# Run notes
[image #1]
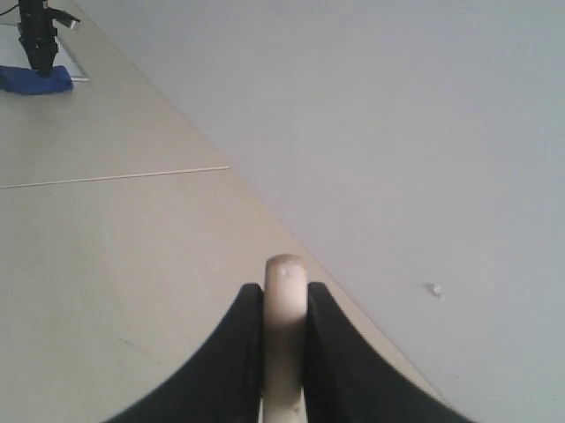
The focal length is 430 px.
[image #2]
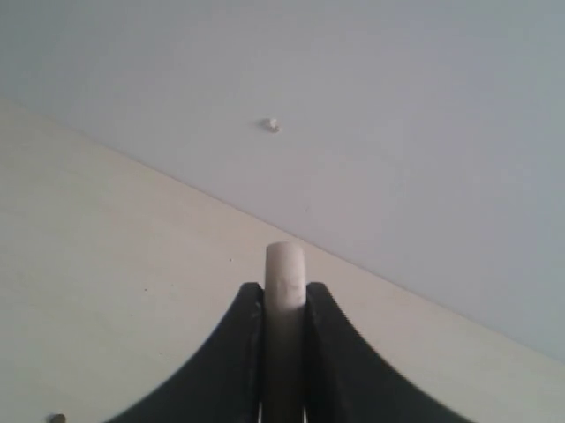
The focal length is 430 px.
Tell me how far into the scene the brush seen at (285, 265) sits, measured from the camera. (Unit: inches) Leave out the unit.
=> 4.2
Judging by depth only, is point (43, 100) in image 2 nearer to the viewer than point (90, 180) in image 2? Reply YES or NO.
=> NO
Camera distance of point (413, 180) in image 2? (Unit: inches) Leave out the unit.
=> 20.0
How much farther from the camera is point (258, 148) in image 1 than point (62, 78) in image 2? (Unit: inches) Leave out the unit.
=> 11.7
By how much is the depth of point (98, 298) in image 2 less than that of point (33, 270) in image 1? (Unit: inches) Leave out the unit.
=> 9.6
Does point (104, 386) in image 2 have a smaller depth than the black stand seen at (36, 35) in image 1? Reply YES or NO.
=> YES
